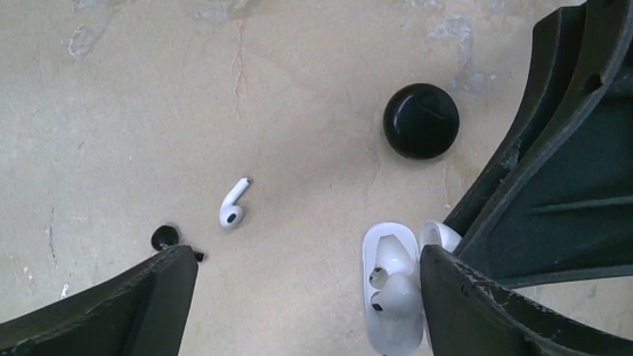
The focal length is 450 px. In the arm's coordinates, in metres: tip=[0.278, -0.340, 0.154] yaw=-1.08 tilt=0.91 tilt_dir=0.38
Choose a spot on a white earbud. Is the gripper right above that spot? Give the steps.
White earbud: pixel (229, 213)
Where the gripper would land: (283, 234)
Gap right in the image ≈ -0.032 m
Gap up in the image ≈ 0.014 m
Image right, in the arm's axes = (cos(yaw), sin(yaw)) = (cos(-1.08), sin(-1.08)) = (0.471, -0.882)
Image up, in the arm's axes = (-sin(yaw), cos(yaw)) = (0.882, 0.471)
Move = gap right × image right + gap up × image up = -0.032 × (0.471, -0.882) + 0.014 × (0.882, 0.471) = (-0.003, 0.035) m
Target = tip + move = (0.278, -0.340) + (-0.003, 0.035) = (0.275, -0.305) m
Distance to move = √((-0.003)² + 0.035²) = 0.035 m
Lined up (within 0.02 m)? 0.035 ≥ 0.02, so no
